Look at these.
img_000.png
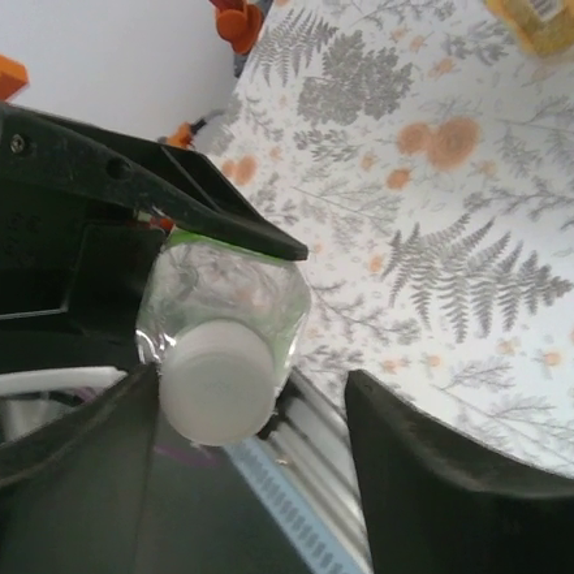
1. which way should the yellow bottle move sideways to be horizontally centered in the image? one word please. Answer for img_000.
left
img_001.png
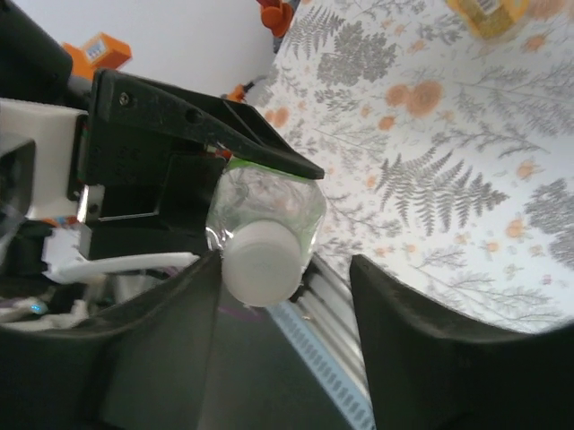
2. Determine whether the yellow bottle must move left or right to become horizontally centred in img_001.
left
